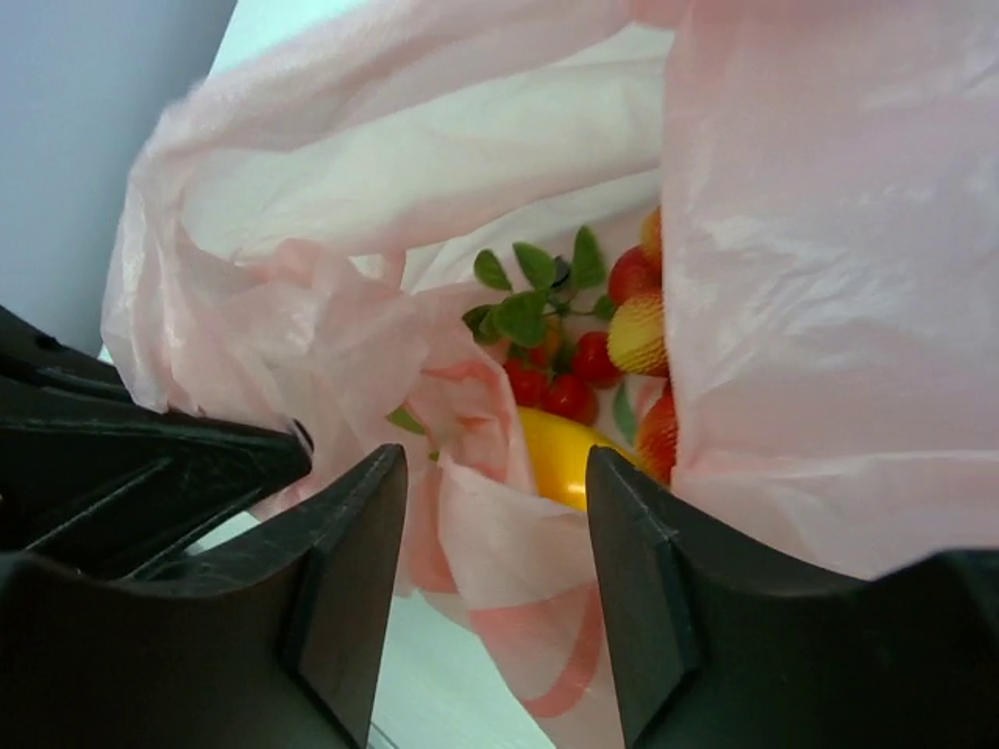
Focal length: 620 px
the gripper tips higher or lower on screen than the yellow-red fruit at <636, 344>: lower
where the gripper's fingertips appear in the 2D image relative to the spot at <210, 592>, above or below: above
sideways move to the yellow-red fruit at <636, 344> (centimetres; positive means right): 5
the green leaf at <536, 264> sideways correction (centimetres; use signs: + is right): 2
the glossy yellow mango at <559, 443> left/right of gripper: right
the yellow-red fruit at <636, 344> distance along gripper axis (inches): 3
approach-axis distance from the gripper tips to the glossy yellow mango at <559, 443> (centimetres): 6
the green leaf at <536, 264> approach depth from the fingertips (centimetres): 14
